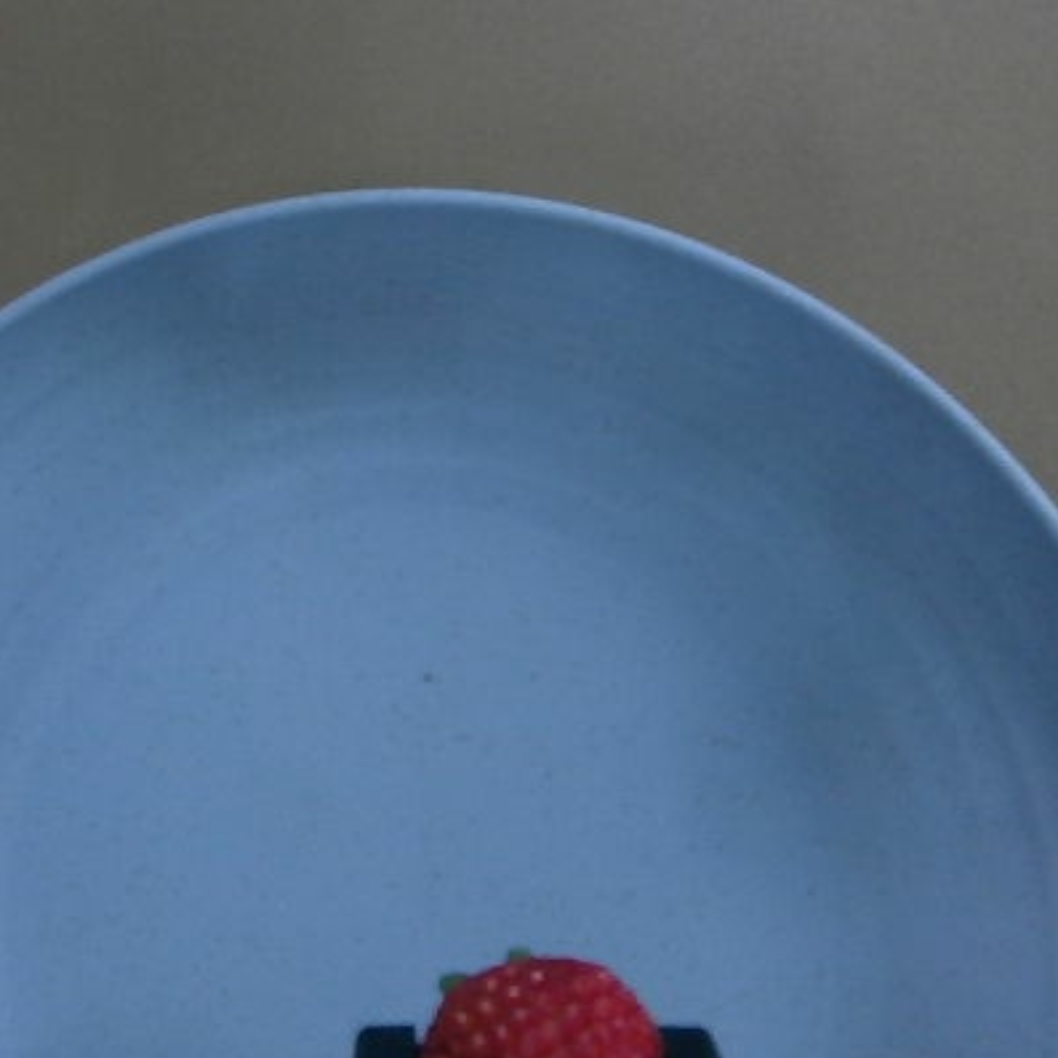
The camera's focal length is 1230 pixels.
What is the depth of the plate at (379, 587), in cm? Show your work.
Actual size ~ 12.6 cm
Edges: (442, 193), (442, 968)
Apparent size = 968 - 193 = 775 px
Depth = focal length * actual size / apparent size = 1230 * 12.6 / 775 = 20.0 cm
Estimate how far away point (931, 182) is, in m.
0.212
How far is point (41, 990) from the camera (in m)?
0.204
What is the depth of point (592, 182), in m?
0.218
